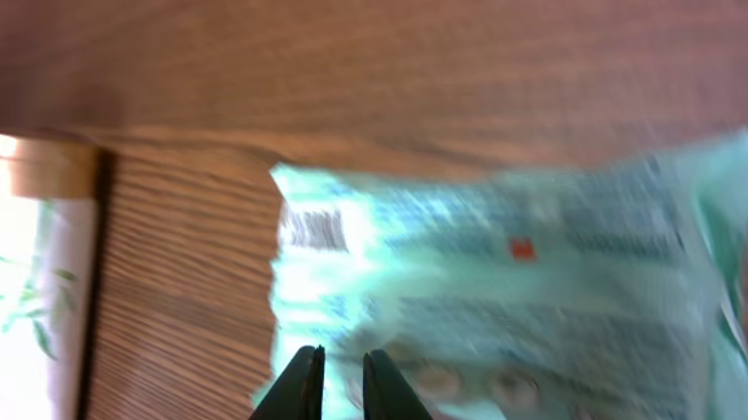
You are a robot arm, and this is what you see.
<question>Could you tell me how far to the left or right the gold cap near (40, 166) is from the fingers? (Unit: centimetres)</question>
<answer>It comes to 13 cm left.</answer>
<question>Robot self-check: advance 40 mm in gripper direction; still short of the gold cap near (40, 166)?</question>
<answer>Yep</answer>
